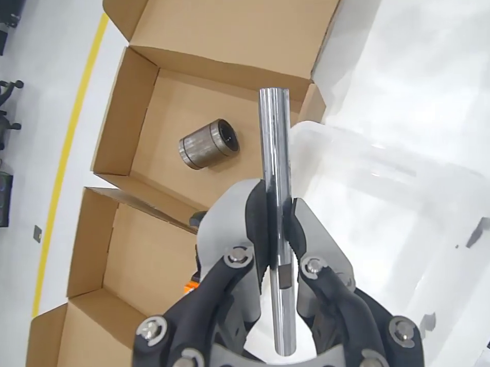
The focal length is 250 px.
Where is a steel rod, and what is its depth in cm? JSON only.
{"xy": [274, 136], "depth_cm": 11.9}
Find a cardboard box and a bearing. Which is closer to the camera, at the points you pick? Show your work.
Cardboard box: pixel (129, 121), depth ~ 41.0 cm
Bearing: pixel (207, 143), depth ~ 32.8 cm
Comparison: 32.8 < 41.0
Closer: bearing
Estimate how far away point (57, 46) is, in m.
1.75
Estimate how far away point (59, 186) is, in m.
1.74
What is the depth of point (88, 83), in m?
1.62
